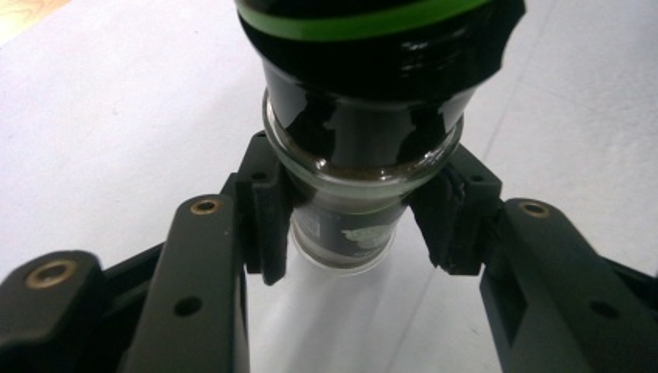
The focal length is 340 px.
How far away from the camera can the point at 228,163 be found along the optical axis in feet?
0.588

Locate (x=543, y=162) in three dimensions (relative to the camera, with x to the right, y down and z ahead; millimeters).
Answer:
(117, -13, 182)

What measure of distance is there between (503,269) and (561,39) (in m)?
0.235

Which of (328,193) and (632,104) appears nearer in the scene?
(328,193)

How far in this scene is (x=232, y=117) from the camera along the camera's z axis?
0.635 feet

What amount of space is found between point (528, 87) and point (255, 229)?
0.205 m

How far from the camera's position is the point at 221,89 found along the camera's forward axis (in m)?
0.203

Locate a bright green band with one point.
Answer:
[365,19]

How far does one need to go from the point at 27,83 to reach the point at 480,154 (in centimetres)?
26.9

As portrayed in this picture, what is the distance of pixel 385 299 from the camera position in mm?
149

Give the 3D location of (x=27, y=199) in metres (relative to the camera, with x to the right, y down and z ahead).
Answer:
(-0.152, 0.006, 0.168)

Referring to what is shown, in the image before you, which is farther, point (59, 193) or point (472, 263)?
point (59, 193)

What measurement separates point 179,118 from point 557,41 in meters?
0.252

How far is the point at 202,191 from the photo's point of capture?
0.563 feet

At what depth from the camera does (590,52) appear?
0.734 feet

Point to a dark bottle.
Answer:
[365,115]

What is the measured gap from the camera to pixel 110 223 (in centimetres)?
16.3

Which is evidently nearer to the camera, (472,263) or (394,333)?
(472,263)

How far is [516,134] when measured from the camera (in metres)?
0.191
